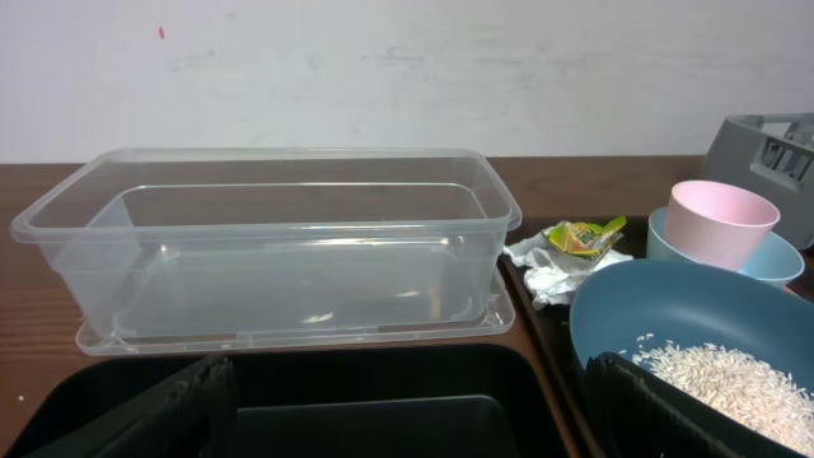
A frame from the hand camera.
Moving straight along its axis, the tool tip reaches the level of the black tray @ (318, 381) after 5 inches.
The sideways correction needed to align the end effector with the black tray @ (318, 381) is 2 inches to the left.
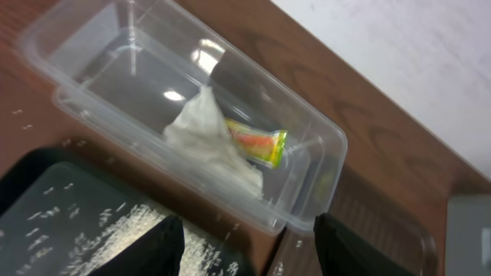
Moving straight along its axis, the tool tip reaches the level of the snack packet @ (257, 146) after 9 inches.
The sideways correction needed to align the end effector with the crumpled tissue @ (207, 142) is 2 inches to the left.
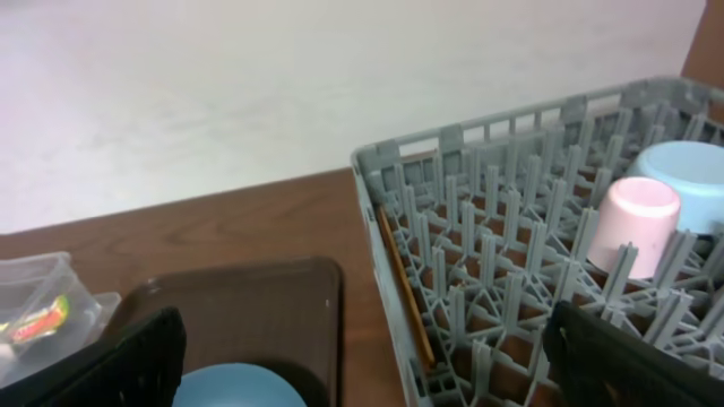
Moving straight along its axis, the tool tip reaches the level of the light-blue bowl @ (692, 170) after 11 inches.
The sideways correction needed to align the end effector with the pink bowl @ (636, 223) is 10 inches to the right.
